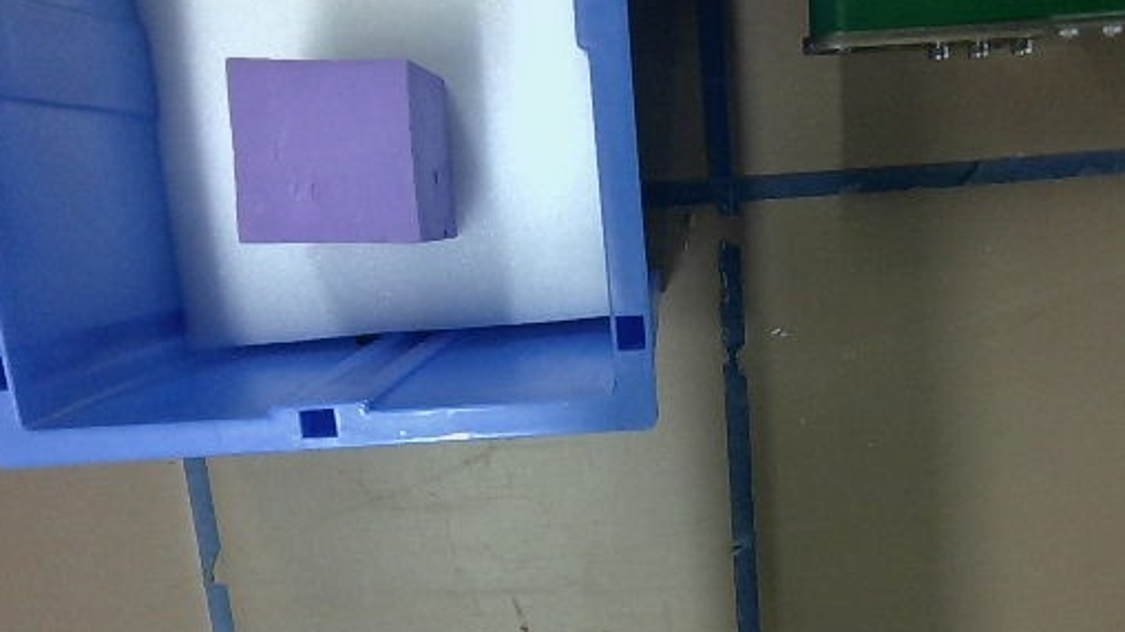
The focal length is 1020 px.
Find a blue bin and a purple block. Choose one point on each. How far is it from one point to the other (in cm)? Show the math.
Blue bin: at (91, 374), depth: about 34.1 cm
Purple block: at (337, 138), depth: about 33.2 cm
Difference in the image plane: about 11.4 cm
Depth difference = 34.1 - 33.2 = 0.9 cm
Distance = sqrt(difference in the image plane^2 + depth difference^2) = sqrt(11.4^2 + 0.9^2) = 11.4 cm
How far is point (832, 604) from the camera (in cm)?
46.9
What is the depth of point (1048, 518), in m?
0.459
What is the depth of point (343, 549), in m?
0.464
